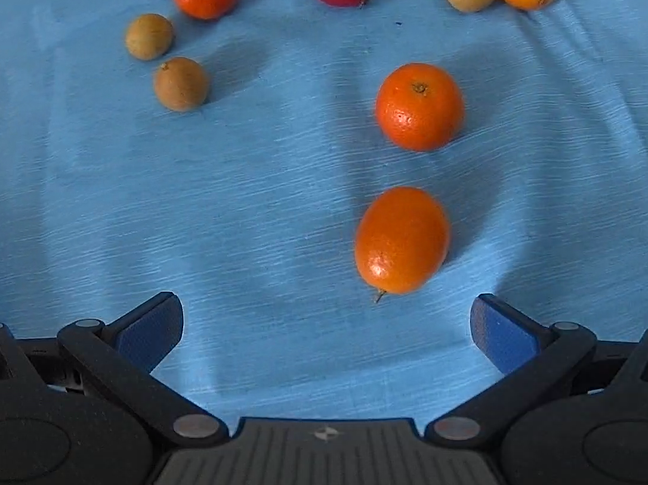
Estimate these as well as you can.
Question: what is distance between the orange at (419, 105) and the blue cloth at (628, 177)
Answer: ~4.3 in

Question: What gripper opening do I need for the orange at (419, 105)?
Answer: ~1.4 in

